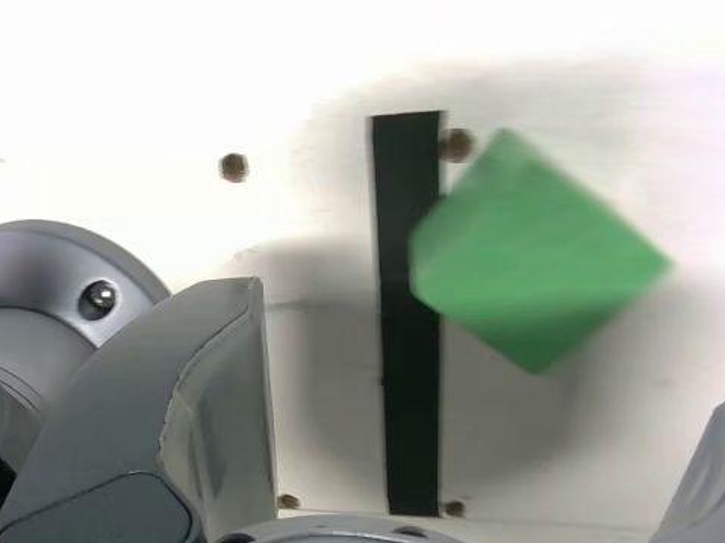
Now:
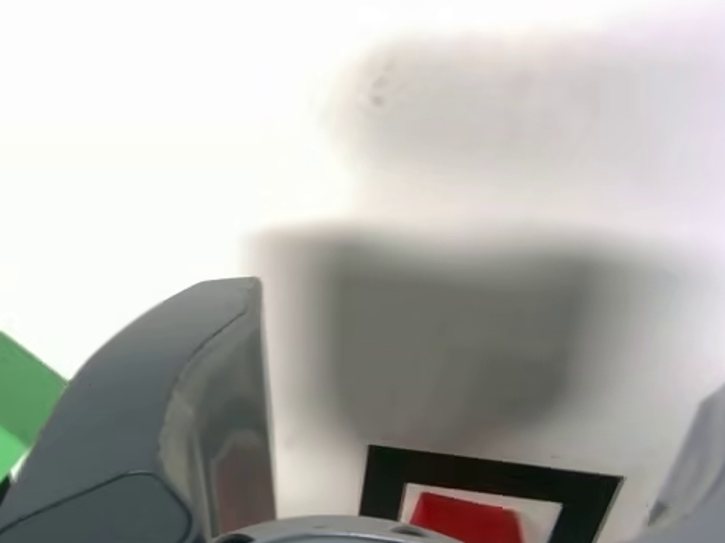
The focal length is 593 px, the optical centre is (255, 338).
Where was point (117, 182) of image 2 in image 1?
out of view
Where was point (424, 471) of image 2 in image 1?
out of view
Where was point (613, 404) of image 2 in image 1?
out of view
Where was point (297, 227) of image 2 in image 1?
out of view
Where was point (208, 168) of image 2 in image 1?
out of view
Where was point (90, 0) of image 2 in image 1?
out of view
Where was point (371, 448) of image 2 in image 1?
out of view
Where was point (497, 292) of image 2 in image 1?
out of view
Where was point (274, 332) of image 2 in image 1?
out of view
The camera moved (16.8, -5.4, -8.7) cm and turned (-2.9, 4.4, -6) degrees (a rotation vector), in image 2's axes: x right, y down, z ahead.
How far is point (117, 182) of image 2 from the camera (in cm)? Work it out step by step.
Same point in image 1: out of view, so can't triangulate
Depth by eye ~ 20.2 cm
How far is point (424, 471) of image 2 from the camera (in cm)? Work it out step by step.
Same point in image 1: out of view, so can't triangulate
Depth by eye ~ 24.1 cm
